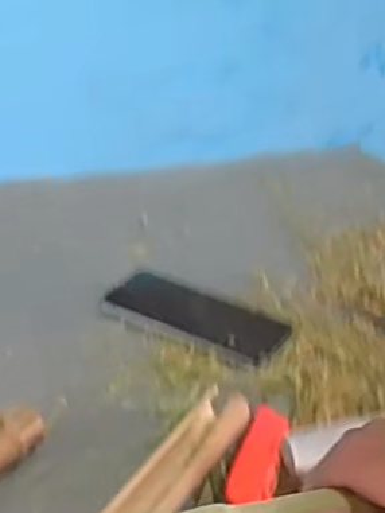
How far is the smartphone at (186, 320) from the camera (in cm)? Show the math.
Edges: (113, 287), (279, 348)
Physical size across the line of sight: about 15.5 cm
Size in the image = sqrt((279 - 113)^2 + (348 - 287)^2) = 177 px
Focal length: about 800 px
Depth = focal length * physical size / size in the image = 800 * 15.5 / 177 = 70.1 cm
